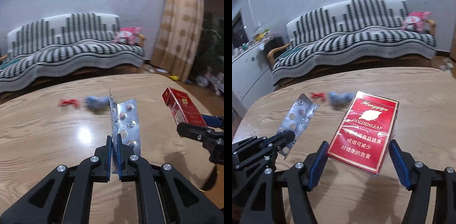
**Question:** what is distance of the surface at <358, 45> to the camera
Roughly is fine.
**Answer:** 77 centimeters.

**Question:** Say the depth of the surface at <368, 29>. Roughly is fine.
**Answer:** 101 centimeters.

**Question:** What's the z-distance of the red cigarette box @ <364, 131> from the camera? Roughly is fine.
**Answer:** 11 centimeters.

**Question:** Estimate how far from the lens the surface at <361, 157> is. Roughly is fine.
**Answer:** 10 centimeters.

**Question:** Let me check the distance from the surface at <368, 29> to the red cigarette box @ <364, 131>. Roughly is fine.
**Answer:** 133 centimeters.

